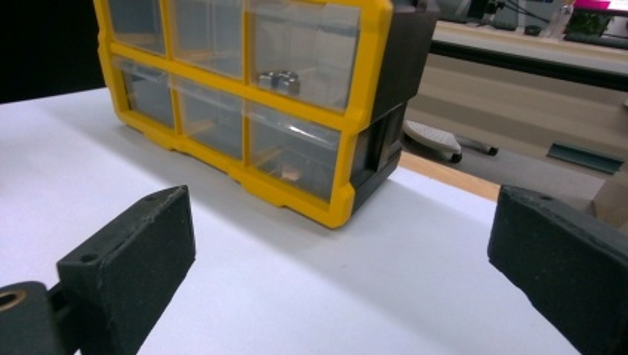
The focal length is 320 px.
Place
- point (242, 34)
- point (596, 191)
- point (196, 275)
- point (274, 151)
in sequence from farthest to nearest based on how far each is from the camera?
point (596, 191) → point (274, 151) → point (242, 34) → point (196, 275)

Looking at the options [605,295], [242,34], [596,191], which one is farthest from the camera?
[596,191]

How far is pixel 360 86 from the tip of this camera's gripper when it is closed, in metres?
0.156

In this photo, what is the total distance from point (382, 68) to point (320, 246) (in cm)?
16.6

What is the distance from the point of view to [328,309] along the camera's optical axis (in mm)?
245

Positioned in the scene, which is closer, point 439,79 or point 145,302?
point 145,302

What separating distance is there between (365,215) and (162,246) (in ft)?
0.952

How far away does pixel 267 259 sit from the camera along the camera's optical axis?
0.929ft

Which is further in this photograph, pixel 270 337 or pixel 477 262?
pixel 477 262

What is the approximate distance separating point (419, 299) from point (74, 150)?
0.442 m

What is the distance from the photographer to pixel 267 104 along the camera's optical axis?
30.7 centimetres

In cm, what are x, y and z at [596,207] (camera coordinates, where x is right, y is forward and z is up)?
(136.0, 153.6, -14.7)

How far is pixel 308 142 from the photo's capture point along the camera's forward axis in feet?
1.009

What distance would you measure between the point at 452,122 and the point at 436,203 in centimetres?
106.3

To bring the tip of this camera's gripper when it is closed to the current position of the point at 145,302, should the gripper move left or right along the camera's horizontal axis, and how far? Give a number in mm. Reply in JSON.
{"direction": "left", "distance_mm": 46}

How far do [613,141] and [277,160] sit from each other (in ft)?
4.115

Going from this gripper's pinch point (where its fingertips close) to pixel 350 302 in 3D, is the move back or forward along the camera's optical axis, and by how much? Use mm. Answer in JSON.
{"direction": "forward", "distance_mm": 141}

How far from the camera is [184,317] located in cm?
22.8

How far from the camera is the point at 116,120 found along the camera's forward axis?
496 millimetres

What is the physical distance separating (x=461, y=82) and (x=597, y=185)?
3.709ft

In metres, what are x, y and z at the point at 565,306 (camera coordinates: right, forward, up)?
(0.056, 0.071, -0.029)

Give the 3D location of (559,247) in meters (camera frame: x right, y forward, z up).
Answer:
(0.056, 0.072, -0.016)

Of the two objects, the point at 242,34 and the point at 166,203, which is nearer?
the point at 166,203

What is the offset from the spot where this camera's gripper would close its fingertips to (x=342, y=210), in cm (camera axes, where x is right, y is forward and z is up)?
(1.9, 18.9, -2.5)

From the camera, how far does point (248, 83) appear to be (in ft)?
1.039

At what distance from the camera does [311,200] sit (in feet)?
1.065

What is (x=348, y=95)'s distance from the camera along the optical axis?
0.850 feet
